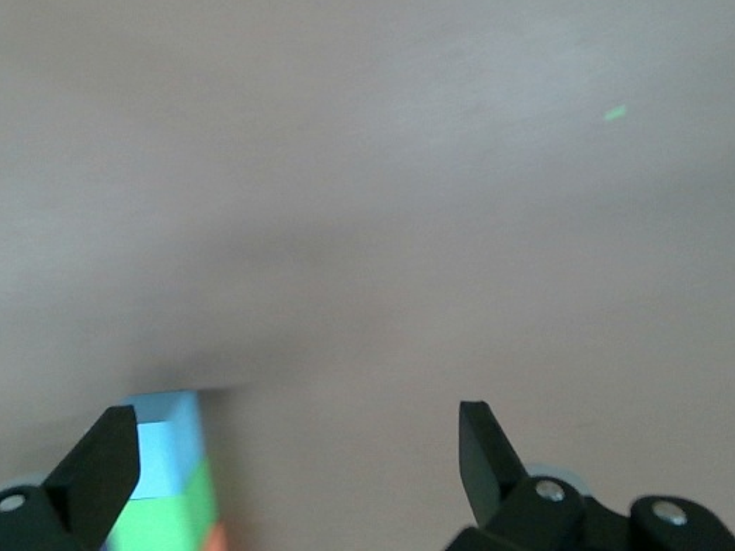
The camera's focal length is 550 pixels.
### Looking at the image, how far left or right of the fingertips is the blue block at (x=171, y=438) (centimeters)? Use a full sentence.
To line the gripper up with the blue block at (x=171, y=438), it needs to move 11.2 centimeters left.

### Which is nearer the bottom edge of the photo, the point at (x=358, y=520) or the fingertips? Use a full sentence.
The point at (x=358, y=520) is closer to the bottom edge than the fingertips.

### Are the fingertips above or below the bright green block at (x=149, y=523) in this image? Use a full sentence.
In the image, the fingertips are above the bright green block at (x=149, y=523).

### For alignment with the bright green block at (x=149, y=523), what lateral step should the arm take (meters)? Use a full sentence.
In the left-right direction, the bright green block at (x=149, y=523) is displaced from the claw by 0.127 meters left.

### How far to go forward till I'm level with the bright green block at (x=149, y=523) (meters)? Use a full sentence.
The gripper's remaining advance to be level with the bright green block at (x=149, y=523) is 0.222 meters.

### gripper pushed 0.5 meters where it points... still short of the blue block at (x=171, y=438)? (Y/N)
N

